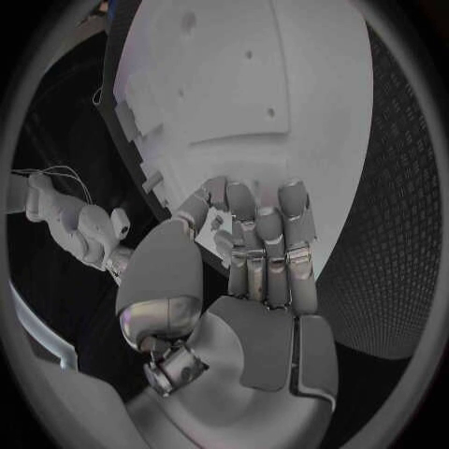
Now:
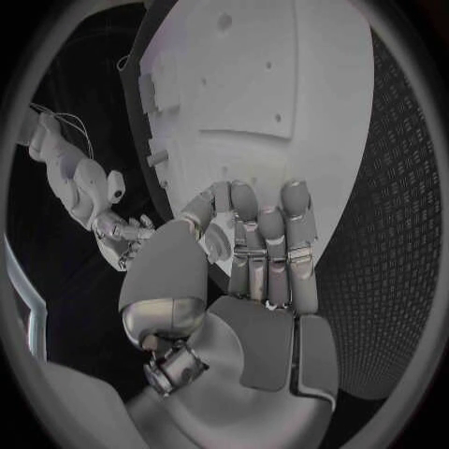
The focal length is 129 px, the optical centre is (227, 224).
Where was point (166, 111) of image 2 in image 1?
[151, 133]
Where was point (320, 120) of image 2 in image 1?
[317, 103]
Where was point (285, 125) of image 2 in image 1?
[280, 119]
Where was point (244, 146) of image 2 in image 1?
[239, 149]
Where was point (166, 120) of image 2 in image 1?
[152, 142]
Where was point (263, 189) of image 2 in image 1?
[267, 190]
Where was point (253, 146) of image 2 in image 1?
[248, 147]
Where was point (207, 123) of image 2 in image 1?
[194, 136]
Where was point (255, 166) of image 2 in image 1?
[255, 168]
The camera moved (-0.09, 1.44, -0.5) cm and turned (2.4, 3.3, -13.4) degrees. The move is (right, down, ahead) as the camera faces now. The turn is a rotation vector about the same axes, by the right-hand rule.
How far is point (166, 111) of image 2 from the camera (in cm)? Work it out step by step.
In image 1: (151, 133)
Lens distortion: too large to triangulate
Estimated depth ≈ 17.7 cm
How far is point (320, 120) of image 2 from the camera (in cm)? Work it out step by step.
In image 1: (317, 103)
Lens distortion: too large to triangulate
Estimated depth ≈ 6.1 cm
